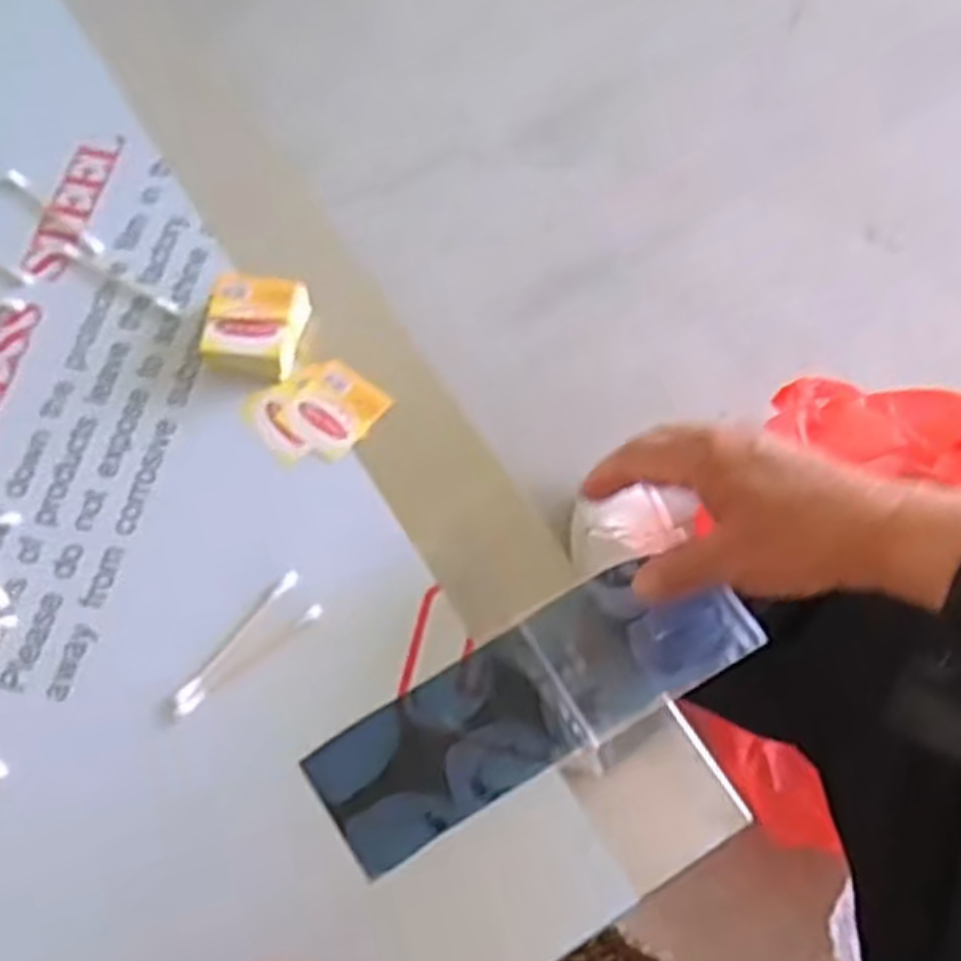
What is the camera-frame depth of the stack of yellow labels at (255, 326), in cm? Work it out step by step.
Opposite edges: (205, 306), (303, 336)
True size across the line of sight: about 5.0 cm
Size in the image = sqrt((303 - 205)^2 + (336 - 306)^2) = 102 px
Focal length: about 1040 px
Depth = focal length * true size / size in the image = 1040 * 5.0 / 102 = 51.0 cm
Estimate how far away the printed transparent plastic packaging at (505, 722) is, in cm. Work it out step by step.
Opposite edges: (335, 826), (731, 591)
True size across the line of sight: about 20.0 cm
Size in the image = sqrt((731 - 335)^2 + (826 - 591)^2) = 460 px
Depth = focal length * true size / size in the image = 1040 * 20.0 / 460 = 45.2 cm
